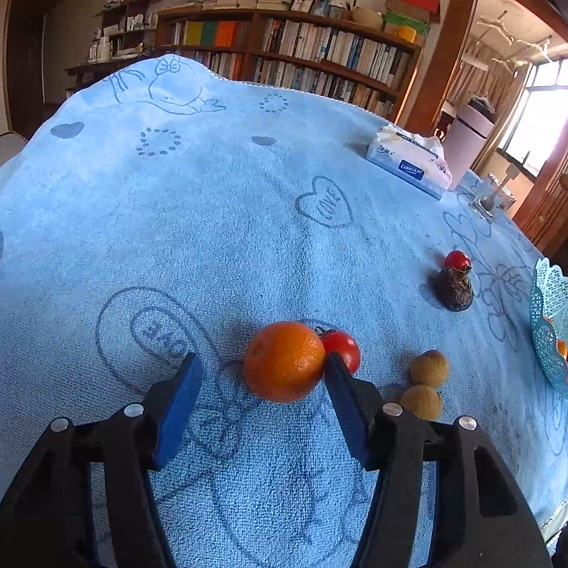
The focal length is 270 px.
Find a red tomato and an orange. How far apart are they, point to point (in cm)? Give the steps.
Red tomato: pixel (334, 340), depth ≈ 13.2 cm
Orange: pixel (283, 359), depth ≈ 10.6 cm
Offset in the image plane ≈ 2.8 cm
Depth offset = 13.2 − 10.6 = 2.6 cm
Straight-line distance = √(offset in the image plane² + depth offset²) = √(2.8² + 2.6²) = 3.8 cm
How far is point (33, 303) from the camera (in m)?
0.115
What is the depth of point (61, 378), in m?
0.102
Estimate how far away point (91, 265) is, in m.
0.145
